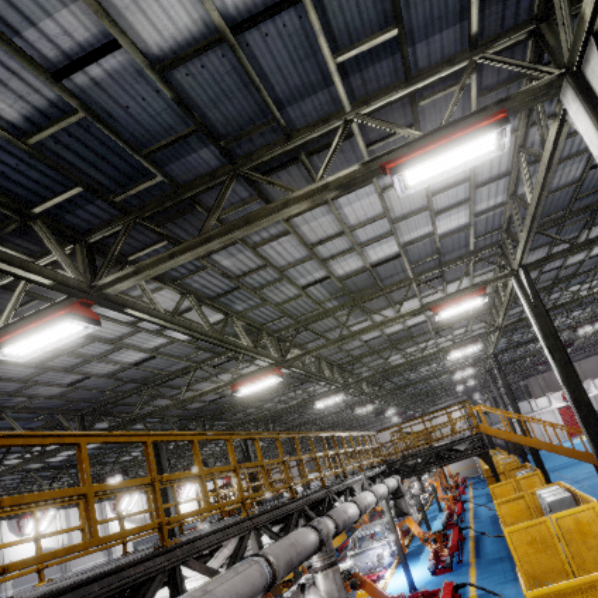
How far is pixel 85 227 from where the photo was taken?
7780 mm

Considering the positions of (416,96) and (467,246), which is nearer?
(416,96)

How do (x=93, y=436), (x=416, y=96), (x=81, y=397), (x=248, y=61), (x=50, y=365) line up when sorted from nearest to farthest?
1. (x=93, y=436)
2. (x=248, y=61)
3. (x=416, y=96)
4. (x=50, y=365)
5. (x=81, y=397)

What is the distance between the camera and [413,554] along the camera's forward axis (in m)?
19.5

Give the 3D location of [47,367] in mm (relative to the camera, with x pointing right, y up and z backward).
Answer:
(-6363, -1812, -12368)

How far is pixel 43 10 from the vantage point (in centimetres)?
477

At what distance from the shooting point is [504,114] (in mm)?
5540

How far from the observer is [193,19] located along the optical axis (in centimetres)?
513

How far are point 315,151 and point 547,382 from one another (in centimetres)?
5405

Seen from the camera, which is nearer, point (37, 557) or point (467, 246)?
point (37, 557)

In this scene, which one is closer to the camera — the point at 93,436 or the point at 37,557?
the point at 37,557

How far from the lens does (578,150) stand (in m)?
9.45

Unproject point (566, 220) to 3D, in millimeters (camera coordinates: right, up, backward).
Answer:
(7786, 2257, -12407)

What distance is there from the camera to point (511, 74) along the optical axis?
6.92 m

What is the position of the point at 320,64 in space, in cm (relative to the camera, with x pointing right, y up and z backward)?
(33, 299, -599)

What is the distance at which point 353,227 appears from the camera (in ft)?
32.5

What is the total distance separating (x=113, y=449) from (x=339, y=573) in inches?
778

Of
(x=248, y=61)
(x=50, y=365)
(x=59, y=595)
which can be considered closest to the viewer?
(x=59, y=595)

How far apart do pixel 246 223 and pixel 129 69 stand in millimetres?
2275

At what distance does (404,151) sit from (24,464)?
17.0 metres

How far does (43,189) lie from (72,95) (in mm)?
1787

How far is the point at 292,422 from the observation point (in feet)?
113

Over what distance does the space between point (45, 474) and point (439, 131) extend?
27.2 m
